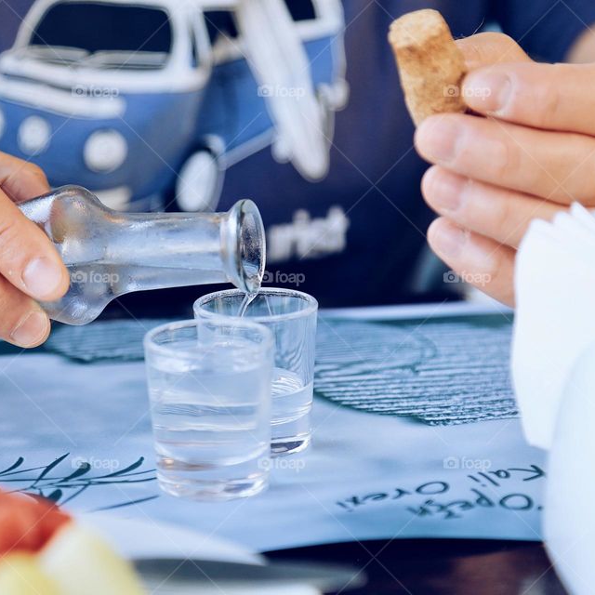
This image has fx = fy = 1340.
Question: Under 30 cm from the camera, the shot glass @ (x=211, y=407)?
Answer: no

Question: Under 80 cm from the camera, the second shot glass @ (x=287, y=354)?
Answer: yes

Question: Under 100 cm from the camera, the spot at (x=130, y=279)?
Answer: yes

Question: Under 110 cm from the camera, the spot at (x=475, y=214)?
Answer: yes

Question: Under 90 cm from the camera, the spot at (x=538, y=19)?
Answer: yes

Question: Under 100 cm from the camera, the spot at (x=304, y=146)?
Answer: yes

